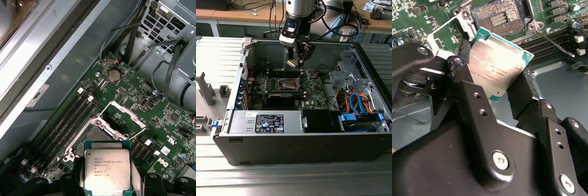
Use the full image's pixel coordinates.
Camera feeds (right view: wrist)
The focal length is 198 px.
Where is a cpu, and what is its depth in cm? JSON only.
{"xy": [497, 64], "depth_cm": 14.2}
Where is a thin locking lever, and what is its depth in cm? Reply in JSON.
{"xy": [560, 47], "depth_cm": 27.0}
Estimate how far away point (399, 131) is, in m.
0.305
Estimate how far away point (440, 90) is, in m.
0.116
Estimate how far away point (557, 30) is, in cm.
25.9
